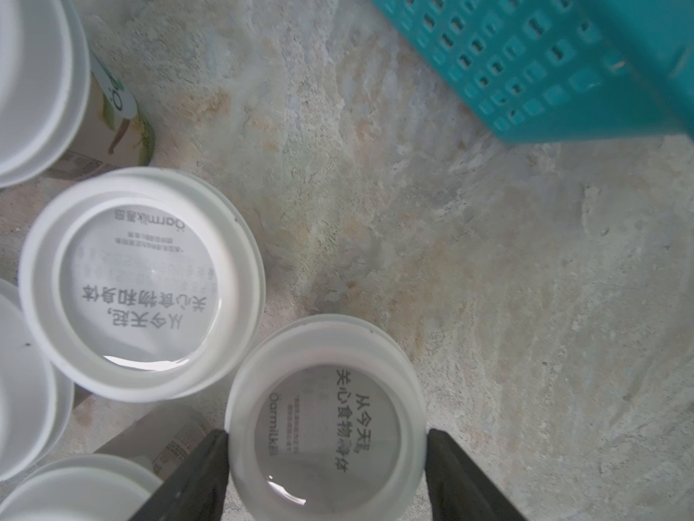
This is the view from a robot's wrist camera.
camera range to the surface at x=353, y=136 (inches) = 7
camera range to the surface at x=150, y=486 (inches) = 4
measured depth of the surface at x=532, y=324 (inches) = 7
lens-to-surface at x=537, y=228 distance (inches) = 7
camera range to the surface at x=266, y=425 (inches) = 4
